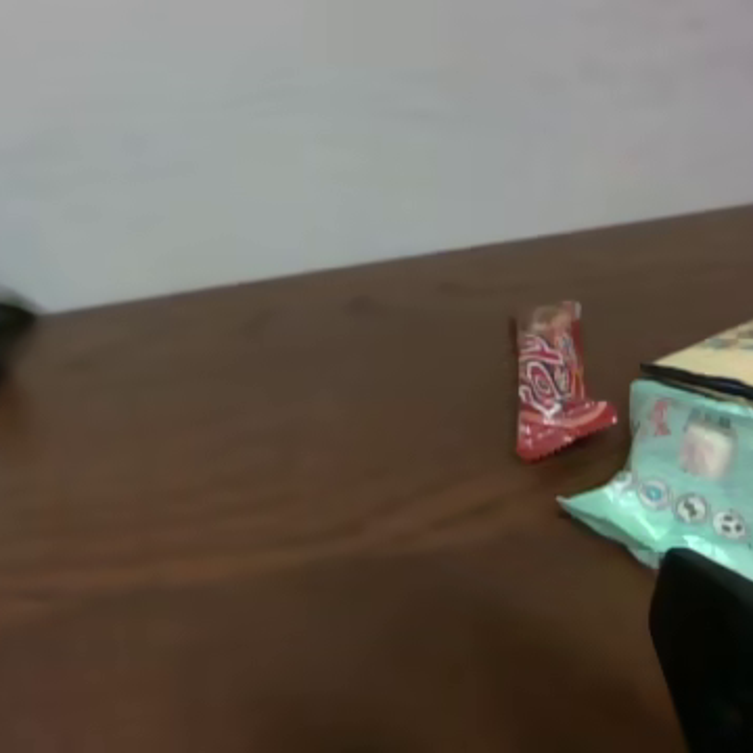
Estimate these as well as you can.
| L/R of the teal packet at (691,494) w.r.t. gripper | right |
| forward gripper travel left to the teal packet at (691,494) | 0.171 meters |
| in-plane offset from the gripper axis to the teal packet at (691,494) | 0.168 meters to the right and 0.096 meters down |
